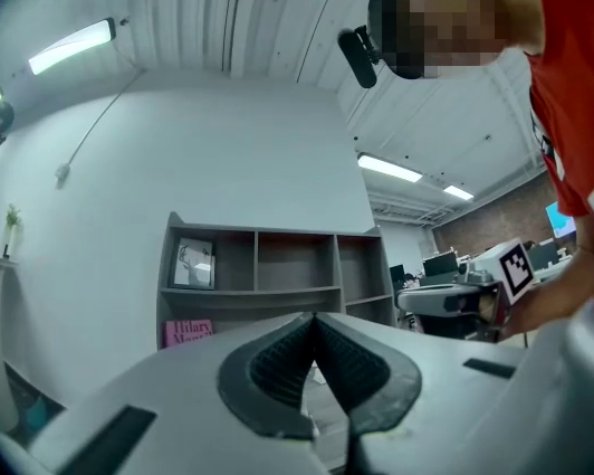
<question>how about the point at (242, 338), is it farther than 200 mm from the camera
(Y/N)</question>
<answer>N</answer>
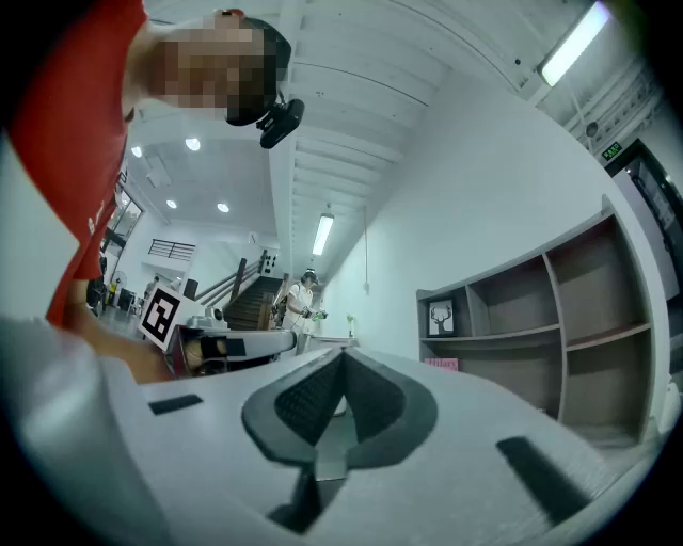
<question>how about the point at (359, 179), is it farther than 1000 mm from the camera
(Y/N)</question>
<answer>Y</answer>
